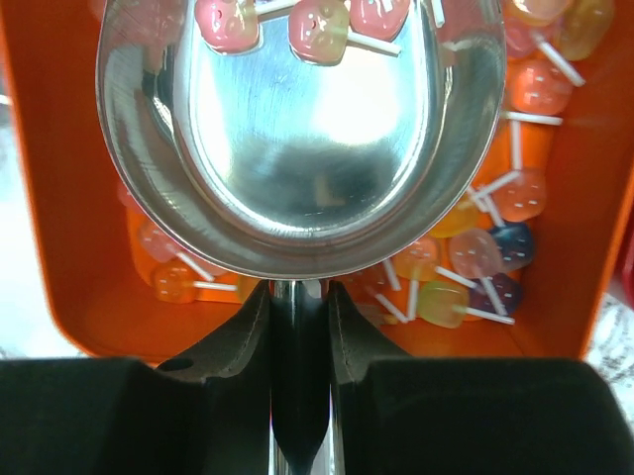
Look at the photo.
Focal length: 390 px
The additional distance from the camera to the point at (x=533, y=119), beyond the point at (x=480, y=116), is 1.5 inches.
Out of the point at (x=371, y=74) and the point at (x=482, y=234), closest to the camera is the point at (x=371, y=74).
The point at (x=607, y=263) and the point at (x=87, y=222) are 7.1 inches apart.
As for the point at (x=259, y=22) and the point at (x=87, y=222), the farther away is the point at (x=87, y=222).
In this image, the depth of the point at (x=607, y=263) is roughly 4.6 inches.
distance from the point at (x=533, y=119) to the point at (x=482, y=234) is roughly 1.9 inches
